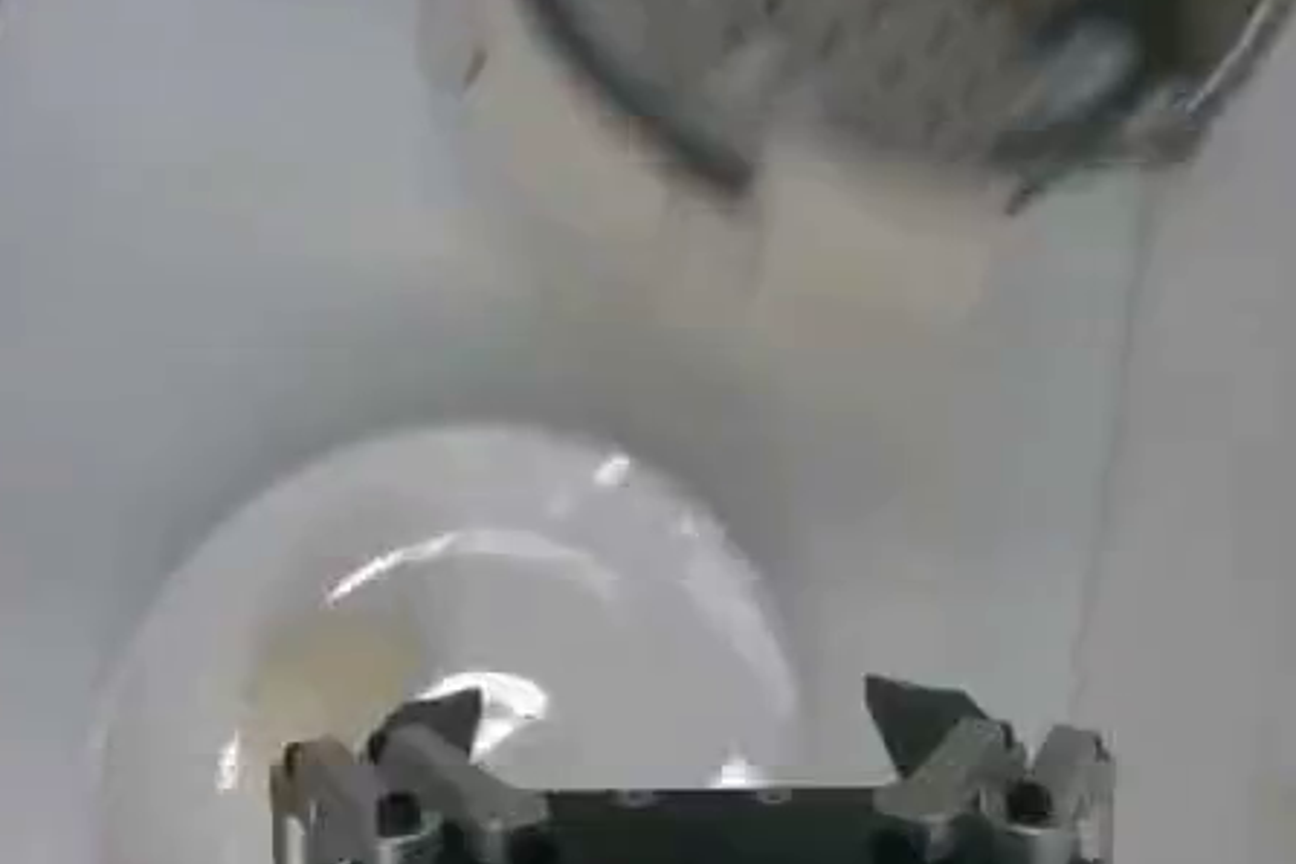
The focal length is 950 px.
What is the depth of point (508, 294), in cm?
44.1
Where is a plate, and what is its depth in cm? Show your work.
Position in the image: (210, 717)
Edge pixels: (105, 820), (727, 533)
Apparent size = √((727 − 105)² + (820 − 533)²) = 685 px
Actual size ≈ 28.5 cm
Depth = focal length × actual size / apparent size = 950 × 28.5 / 685 = 39.5 cm
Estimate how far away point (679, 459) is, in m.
0.466
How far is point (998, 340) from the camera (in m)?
0.530
